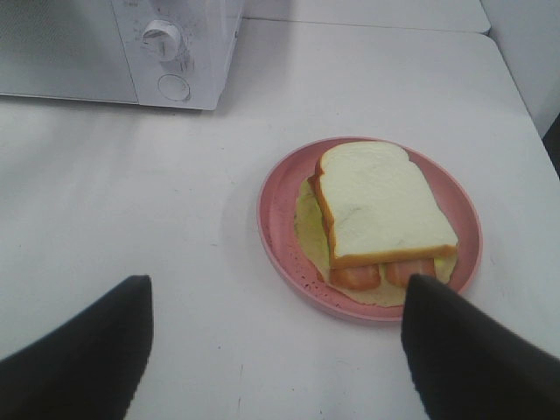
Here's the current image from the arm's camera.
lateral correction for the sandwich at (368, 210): right
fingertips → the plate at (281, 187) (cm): 33
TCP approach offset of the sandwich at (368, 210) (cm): 25
